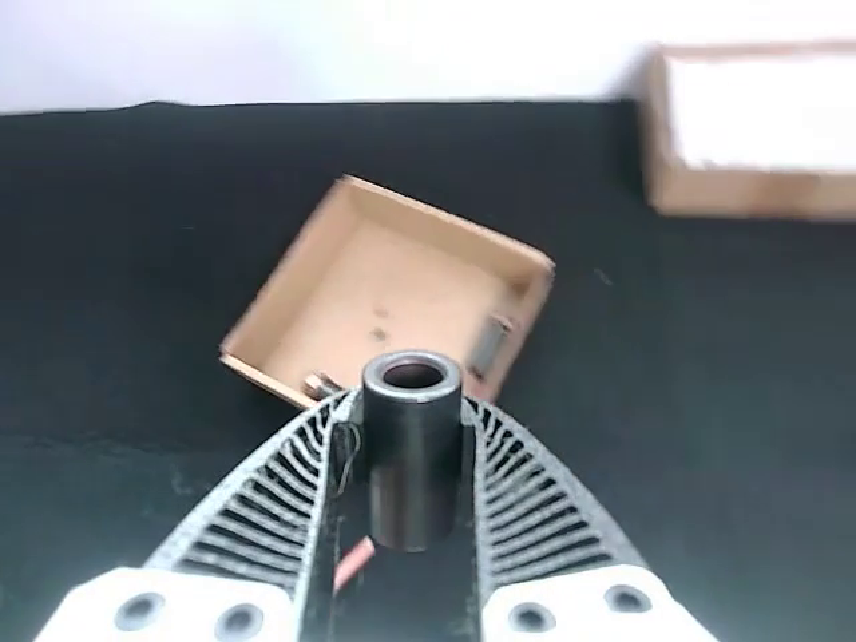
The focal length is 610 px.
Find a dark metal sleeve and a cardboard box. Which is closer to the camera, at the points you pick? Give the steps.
Dark metal sleeve: pixel (403, 514), depth ~ 12.4 cm
Cardboard box: pixel (384, 273), depth ~ 45.1 cm
Compare the depths: 12.4 < 45.1
Answer: dark metal sleeve
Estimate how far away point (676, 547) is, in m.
0.346
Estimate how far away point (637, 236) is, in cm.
43.9
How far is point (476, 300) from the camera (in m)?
0.430
